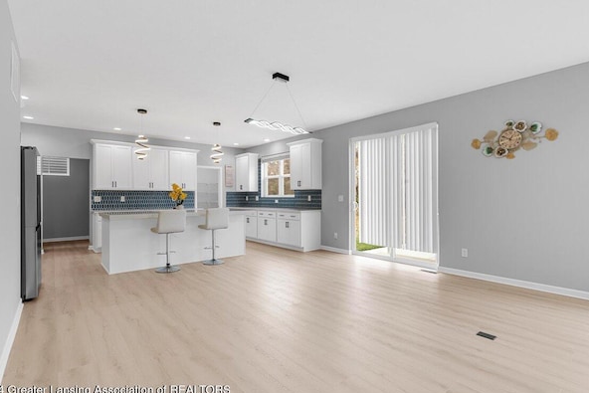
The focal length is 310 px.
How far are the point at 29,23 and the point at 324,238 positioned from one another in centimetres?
571

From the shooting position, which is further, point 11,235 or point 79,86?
point 79,86

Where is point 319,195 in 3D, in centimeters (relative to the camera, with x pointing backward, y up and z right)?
(-705, 2, 58)

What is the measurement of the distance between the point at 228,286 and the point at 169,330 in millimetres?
1382

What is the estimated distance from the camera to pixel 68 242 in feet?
25.6

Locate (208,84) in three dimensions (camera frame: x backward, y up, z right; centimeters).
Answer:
(-416, 152, -116)

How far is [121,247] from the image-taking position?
186 inches

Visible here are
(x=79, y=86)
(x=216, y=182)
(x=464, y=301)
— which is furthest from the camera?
(x=216, y=182)

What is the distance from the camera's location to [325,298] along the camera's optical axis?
3.58 meters

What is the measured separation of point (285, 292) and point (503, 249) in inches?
118

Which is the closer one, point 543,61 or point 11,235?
point 11,235

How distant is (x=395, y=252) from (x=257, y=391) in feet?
13.9

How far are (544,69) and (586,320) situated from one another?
9.32ft

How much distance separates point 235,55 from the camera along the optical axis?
332 centimetres

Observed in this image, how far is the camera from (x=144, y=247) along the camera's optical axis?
4.93 m

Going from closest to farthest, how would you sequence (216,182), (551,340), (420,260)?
(551,340), (420,260), (216,182)

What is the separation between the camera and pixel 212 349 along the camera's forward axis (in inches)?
93.2

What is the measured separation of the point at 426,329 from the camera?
272cm

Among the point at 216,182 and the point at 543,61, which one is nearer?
the point at 543,61

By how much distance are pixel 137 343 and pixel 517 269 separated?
4.48 m

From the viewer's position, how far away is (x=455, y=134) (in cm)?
464

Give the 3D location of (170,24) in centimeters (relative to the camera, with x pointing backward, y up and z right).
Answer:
(-273, 153, -110)

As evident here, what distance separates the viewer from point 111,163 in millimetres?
6870
